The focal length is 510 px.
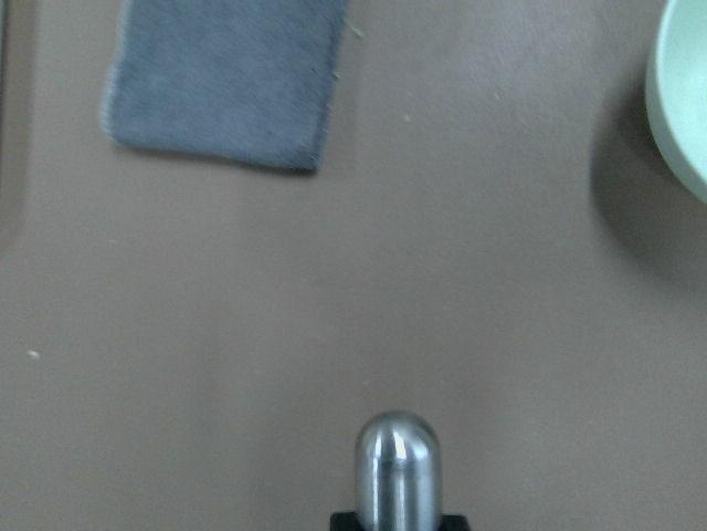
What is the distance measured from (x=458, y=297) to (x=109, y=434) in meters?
0.210

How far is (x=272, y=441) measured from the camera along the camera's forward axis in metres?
0.274

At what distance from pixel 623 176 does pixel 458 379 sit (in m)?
0.130

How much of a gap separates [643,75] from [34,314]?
356mm

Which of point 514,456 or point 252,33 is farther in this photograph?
point 252,33

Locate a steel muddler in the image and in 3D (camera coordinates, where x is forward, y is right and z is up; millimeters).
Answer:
(398, 466), at (125, 11, -49)

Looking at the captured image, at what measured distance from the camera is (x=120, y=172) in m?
0.295

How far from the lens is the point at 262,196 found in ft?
0.921

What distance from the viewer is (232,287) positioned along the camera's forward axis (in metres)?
0.281

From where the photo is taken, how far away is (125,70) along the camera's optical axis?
285 mm

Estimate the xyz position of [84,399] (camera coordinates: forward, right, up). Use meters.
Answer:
(0.293, -0.155, -0.078)

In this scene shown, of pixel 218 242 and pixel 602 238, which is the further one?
pixel 218 242

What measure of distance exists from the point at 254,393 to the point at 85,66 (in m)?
0.215

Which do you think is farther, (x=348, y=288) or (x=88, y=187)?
(x=88, y=187)

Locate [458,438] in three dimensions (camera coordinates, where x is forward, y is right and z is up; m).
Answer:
(0.259, 0.053, -0.088)

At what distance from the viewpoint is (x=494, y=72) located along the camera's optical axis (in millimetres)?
263

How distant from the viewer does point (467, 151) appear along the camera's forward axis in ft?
0.867

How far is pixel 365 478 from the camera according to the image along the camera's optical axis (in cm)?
12.8
